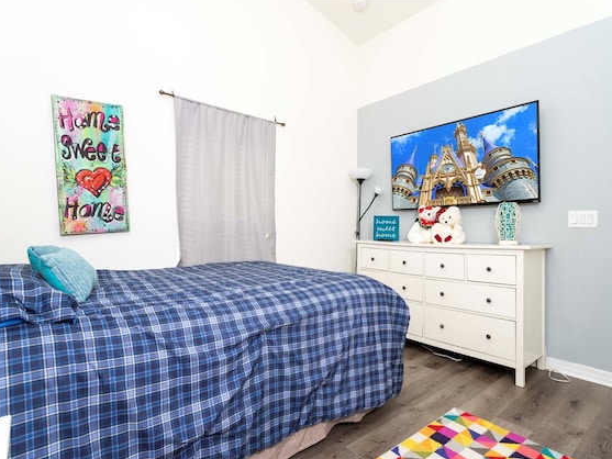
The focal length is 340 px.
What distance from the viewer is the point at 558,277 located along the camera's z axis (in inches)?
89.9

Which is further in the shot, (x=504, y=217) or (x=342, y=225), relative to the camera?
(x=342, y=225)

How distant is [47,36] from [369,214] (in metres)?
2.86

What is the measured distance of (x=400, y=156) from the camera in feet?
10.6

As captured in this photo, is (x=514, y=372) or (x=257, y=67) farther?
(x=257, y=67)

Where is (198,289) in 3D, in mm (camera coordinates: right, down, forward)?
(-461, 257, 1471)

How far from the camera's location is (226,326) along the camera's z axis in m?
1.21

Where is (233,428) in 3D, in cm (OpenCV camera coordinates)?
(-25, 70, 120)

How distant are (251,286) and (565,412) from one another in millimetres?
1758

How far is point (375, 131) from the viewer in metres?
3.54

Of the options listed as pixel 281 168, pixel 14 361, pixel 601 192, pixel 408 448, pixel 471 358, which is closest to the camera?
pixel 14 361

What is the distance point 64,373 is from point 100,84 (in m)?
1.87

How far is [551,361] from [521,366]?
1.43 ft

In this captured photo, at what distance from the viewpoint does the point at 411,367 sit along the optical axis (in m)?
2.36

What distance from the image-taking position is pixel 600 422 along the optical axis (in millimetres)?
1645

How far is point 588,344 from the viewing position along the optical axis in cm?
215

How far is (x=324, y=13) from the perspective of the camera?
3332 mm

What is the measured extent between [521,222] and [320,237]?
1.70 metres

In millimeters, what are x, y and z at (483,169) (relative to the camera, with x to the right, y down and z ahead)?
(1390, -467, 2619)

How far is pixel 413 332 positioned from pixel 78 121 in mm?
2724

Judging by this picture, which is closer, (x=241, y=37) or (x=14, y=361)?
(x=14, y=361)

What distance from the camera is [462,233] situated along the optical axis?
267cm

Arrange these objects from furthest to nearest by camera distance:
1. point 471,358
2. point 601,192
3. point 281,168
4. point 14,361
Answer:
point 281,168 > point 471,358 > point 601,192 > point 14,361
